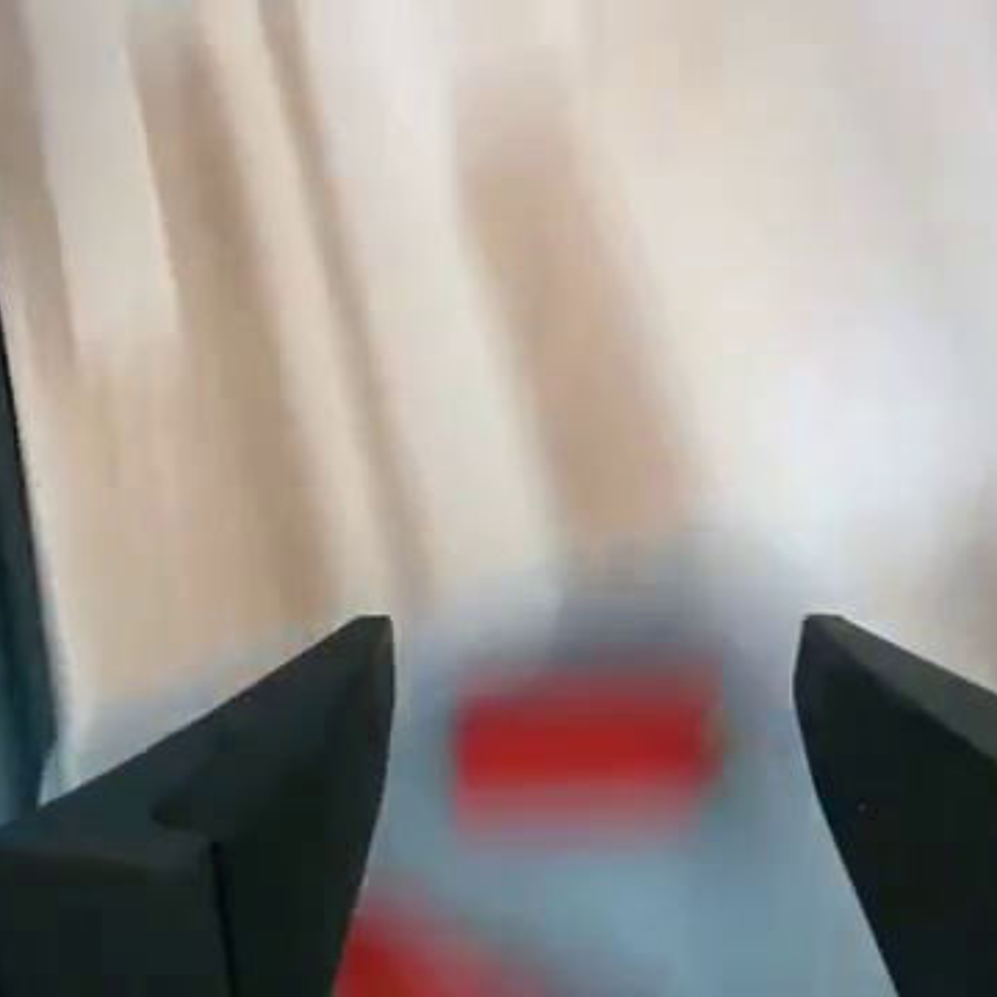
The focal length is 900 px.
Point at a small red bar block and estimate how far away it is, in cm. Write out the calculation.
Pixel: (585, 749)
Edge pixels: (454, 751), (717, 746)
Size in pixels = sqrt((717 - 454)^2 + (751 - 746)^2) = 263 px
Real size: about 6.4 cm
Depth = focal length * real size / size in pixels = 900 * 6.4 / 263 = 21.9 cm
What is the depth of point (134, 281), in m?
0.24
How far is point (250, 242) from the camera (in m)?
0.24
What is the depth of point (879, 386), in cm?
22.2
